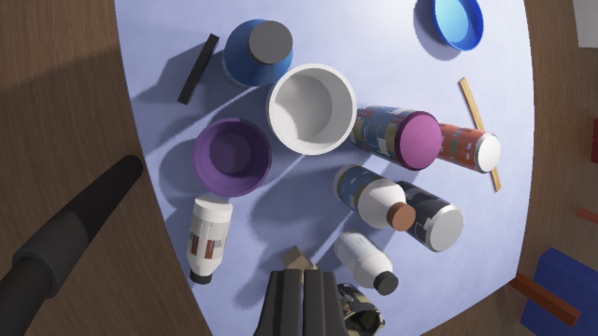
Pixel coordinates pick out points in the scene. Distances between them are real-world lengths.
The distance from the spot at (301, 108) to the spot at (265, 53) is 0.189 m.
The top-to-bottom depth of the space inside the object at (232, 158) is 0.032 m.
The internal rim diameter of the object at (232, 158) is 0.086 m.
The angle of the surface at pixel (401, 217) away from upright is 90°.
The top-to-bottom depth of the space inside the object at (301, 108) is 0.050 m.
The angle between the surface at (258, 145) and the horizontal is 60°.
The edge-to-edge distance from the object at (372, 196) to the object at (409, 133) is 0.021 m.
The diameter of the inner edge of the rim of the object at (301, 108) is 0.093 m.
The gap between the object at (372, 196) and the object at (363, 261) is 0.044 m.
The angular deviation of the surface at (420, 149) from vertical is 90°.
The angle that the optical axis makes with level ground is 69°.
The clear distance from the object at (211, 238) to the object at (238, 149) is 0.014 m.
